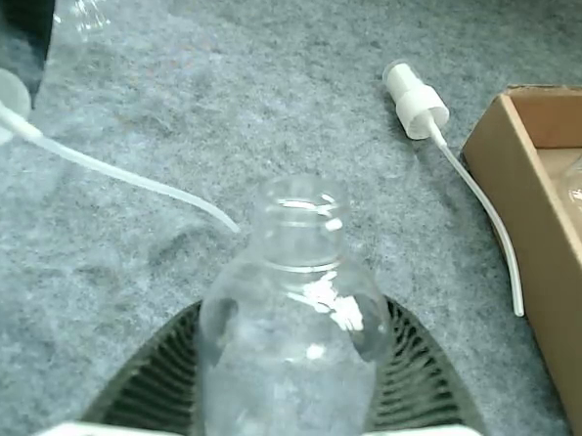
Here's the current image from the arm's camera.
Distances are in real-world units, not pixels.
Euclidean point (108,19)–point (23,357): 7.2 inches
point (373,179) ↔ point (508,354) distance: 3.8 inches
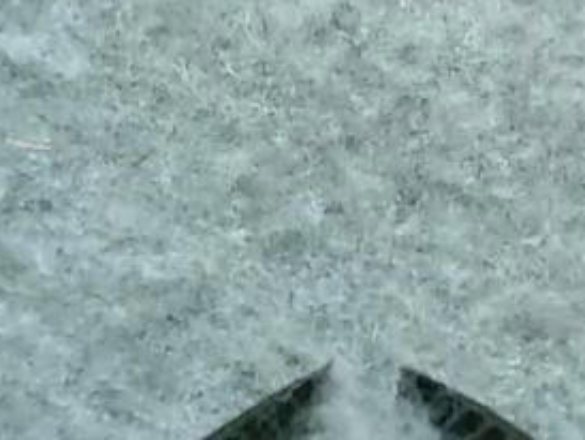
Euclidean point (280,216)–point (240,178): 0.3 inches
point (263,289) ↔ point (41,283) distance: 1.3 inches
